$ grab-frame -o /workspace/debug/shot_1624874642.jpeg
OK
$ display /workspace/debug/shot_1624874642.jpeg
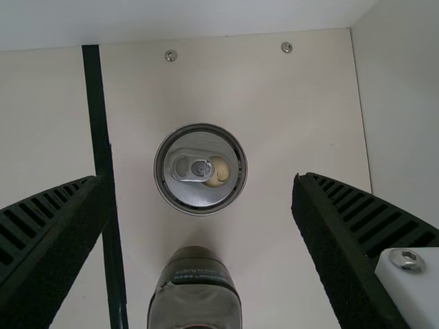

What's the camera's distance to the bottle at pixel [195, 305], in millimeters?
166 mm.
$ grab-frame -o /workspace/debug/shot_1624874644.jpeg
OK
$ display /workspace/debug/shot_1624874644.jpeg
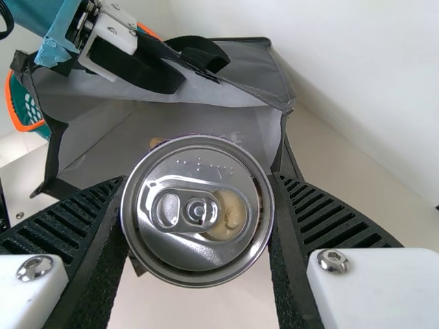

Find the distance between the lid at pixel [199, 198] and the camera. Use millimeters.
95 mm.
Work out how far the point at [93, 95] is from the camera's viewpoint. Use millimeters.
290 mm.
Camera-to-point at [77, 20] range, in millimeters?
204 mm.
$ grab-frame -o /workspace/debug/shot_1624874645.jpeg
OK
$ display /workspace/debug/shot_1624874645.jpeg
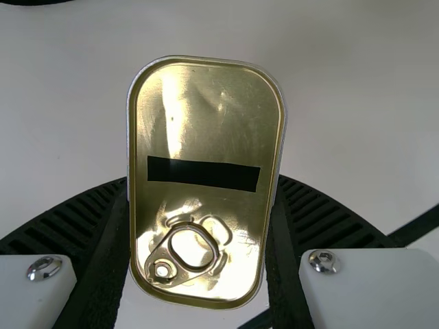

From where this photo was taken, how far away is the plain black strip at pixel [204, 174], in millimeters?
97 mm.
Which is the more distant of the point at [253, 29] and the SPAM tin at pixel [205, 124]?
The point at [253, 29].
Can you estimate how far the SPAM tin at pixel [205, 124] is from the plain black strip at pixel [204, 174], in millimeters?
18 mm.
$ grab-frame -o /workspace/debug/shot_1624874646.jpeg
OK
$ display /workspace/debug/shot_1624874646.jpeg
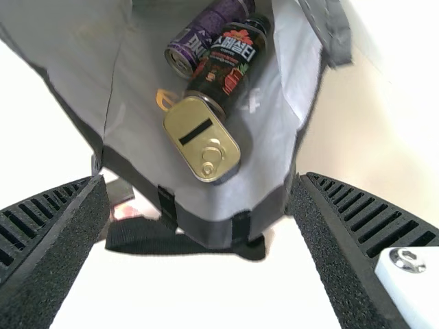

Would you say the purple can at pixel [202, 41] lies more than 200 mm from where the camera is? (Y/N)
Y.
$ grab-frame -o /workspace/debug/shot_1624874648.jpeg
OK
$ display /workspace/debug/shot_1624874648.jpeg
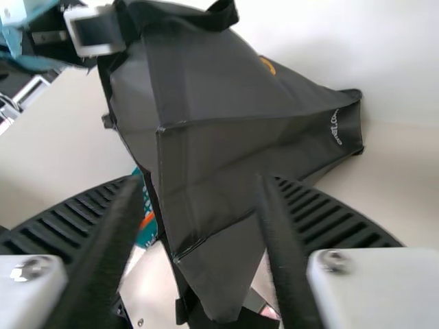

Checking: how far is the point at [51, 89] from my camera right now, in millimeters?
770 mm.
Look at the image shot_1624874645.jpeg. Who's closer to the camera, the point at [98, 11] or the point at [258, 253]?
The point at [258, 253].
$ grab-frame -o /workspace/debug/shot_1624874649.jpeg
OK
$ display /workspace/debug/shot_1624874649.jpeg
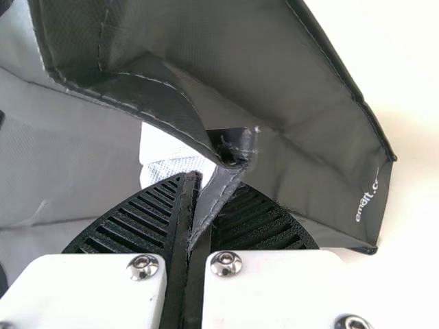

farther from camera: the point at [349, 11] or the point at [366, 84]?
The point at [366, 84].
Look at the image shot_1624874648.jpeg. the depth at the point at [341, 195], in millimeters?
453 mm.
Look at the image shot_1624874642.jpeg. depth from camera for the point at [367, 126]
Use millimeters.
325 mm.
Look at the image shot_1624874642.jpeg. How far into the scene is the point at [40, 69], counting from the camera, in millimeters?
297 mm.
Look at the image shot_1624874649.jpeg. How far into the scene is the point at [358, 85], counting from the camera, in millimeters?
453 mm.
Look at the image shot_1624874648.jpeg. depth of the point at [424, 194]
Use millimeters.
378 mm.
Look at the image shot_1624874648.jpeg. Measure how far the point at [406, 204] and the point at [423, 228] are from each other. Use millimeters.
41 mm.
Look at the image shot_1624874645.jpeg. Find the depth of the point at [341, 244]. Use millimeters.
75 mm.
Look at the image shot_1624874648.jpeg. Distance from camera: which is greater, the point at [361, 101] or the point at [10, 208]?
The point at [10, 208].
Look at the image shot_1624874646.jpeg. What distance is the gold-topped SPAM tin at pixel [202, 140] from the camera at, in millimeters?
299 mm.
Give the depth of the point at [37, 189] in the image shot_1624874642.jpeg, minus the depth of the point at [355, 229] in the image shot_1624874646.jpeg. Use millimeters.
211 mm.
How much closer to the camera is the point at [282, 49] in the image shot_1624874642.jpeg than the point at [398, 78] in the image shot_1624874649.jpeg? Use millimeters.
76 mm.
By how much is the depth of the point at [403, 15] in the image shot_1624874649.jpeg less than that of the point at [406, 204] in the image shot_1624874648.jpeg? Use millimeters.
68 mm.
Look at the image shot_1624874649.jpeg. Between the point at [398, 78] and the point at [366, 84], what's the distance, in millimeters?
53 mm.
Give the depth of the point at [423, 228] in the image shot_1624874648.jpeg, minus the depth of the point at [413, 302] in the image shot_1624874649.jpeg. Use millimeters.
55 mm.
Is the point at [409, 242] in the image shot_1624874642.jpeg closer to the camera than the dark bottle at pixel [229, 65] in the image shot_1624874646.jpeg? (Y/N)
Y.
